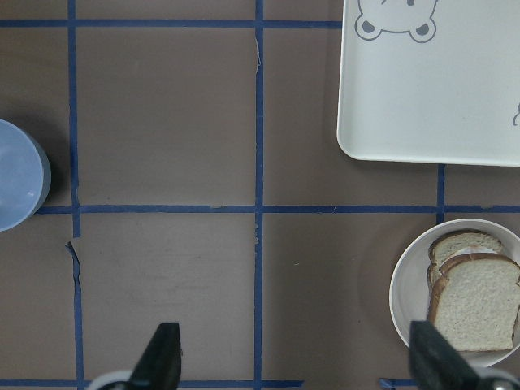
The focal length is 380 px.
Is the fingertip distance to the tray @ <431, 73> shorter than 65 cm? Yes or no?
yes
